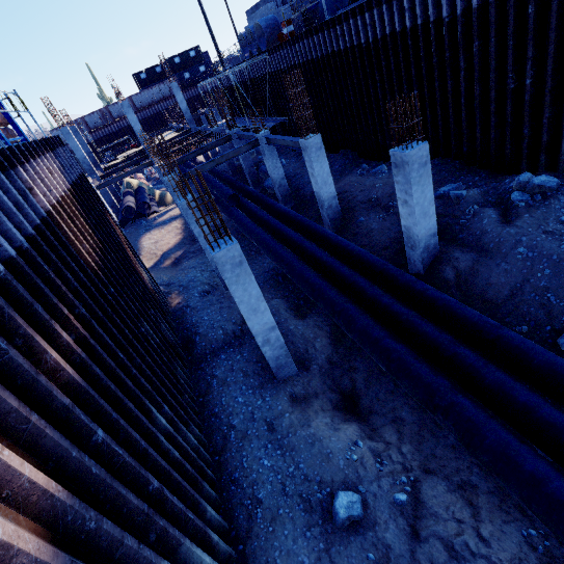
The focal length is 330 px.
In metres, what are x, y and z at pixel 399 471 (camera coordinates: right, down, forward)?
(2.29, 3.71, 6.84)

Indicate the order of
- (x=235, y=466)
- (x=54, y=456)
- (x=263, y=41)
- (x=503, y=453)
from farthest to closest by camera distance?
(x=263, y=41) > (x=235, y=466) > (x=503, y=453) > (x=54, y=456)

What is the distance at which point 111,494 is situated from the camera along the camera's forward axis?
12.1 ft

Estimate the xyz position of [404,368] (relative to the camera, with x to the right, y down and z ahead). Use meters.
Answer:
(2.35, 1.66, 6.65)

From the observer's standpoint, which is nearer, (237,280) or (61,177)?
(237,280)

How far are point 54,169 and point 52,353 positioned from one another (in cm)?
612

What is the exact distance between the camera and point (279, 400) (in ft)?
28.4

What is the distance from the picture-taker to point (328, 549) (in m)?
6.00

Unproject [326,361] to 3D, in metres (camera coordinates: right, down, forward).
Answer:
(1.28, 2.33, 9.95)

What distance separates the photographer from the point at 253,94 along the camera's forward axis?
25451 mm

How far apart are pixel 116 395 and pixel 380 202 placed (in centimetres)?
1151

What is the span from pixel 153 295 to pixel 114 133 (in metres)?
50.4

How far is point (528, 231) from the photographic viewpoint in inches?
331

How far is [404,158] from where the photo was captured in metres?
7.82

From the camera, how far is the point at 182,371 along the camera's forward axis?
10021 millimetres

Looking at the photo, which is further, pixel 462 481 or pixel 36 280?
pixel 462 481

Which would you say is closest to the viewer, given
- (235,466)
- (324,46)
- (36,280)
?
(36,280)

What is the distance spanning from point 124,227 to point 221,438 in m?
20.5

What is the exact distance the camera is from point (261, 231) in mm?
13829

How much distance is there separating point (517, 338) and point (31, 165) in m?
10.0

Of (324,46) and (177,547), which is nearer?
(177,547)

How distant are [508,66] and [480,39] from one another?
3.80 ft

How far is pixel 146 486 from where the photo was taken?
4.55 m
